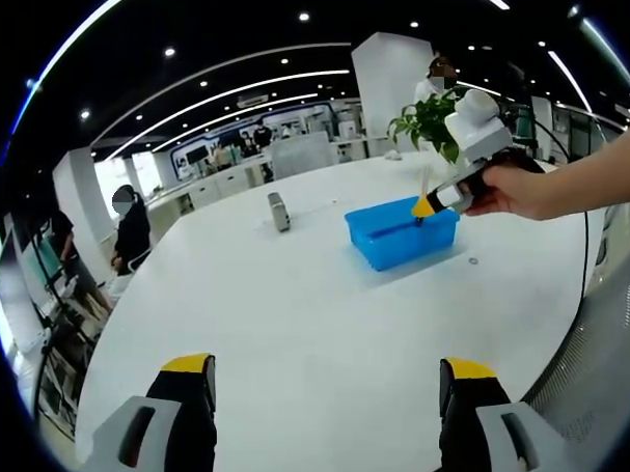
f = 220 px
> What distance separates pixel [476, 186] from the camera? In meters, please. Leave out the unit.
0.20
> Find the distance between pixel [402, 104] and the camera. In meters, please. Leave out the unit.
2.53
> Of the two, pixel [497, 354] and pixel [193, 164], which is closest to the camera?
pixel [497, 354]
